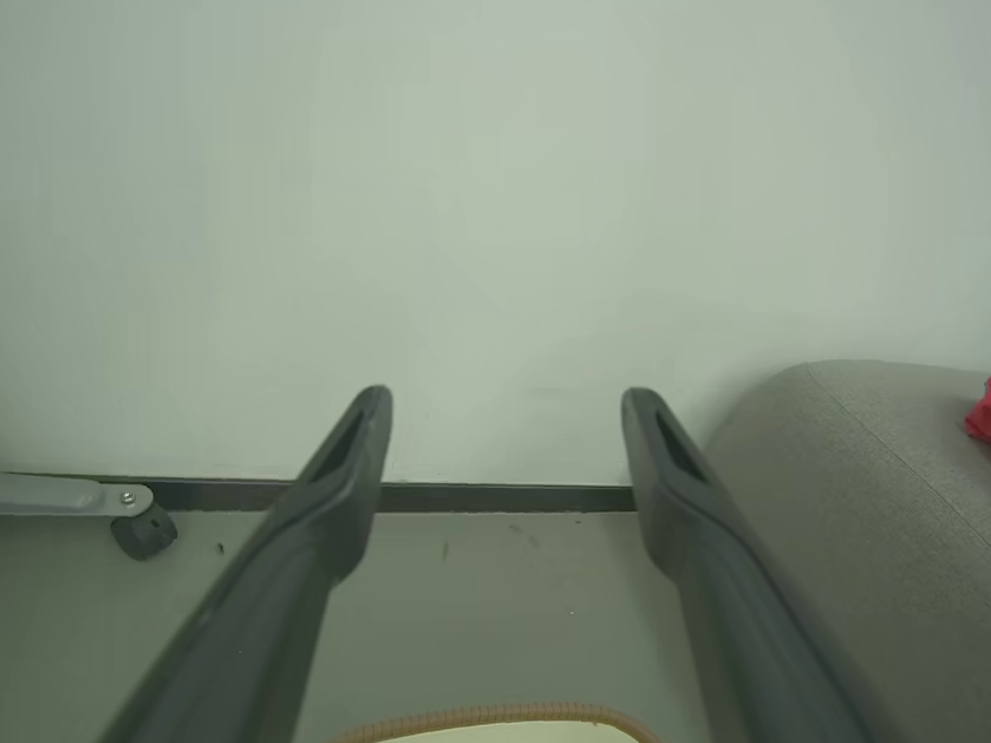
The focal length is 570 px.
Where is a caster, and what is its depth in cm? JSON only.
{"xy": [145, 532], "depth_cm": 63.2}
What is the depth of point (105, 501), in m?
0.62
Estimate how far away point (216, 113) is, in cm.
46.8
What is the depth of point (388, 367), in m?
0.66
